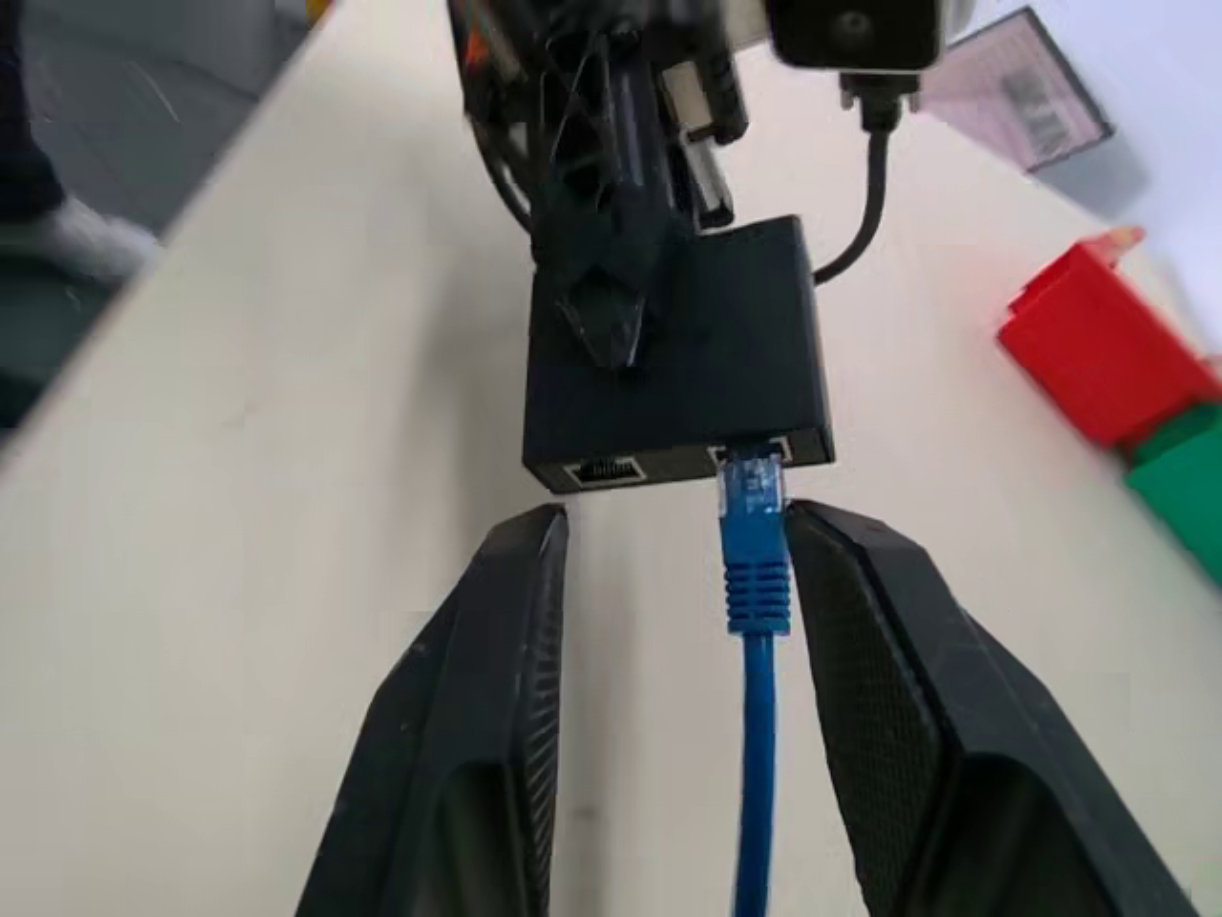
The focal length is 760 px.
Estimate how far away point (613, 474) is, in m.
0.144
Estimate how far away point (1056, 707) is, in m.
0.063
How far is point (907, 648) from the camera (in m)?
0.066
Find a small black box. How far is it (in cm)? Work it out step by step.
Location: (728, 373)
Edges: (528, 375), (818, 338)
Size in pixels = sqrt((818 - 528)^2 + (375 - 338)^2) = 292 px
Real size: about 5.5 cm
Distance from the camera = focal length * real size / size in pixels = 760 * 5.5 / 292 = 14.3 cm
